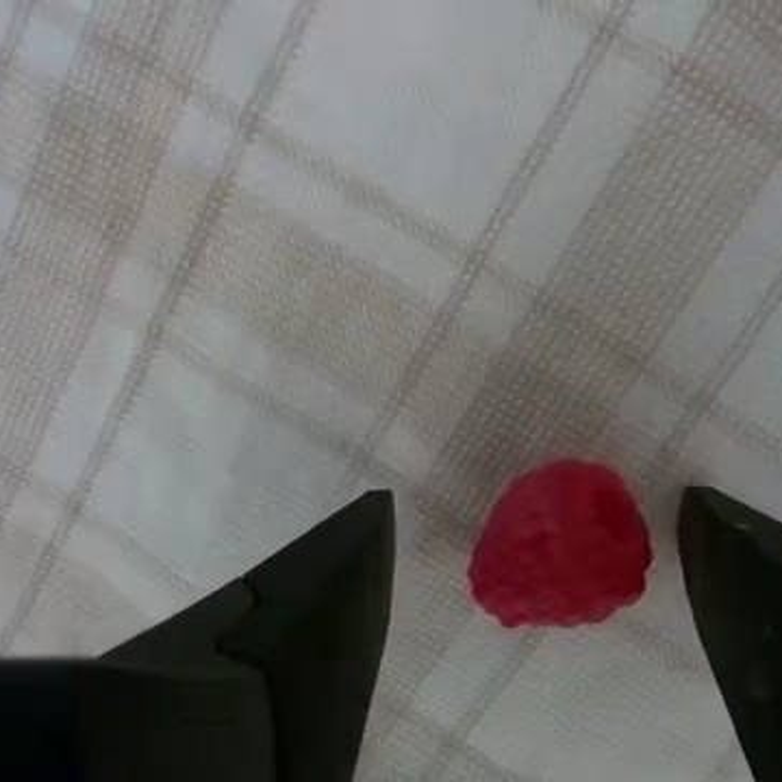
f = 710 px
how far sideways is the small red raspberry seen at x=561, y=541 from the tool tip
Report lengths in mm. 4 to the right
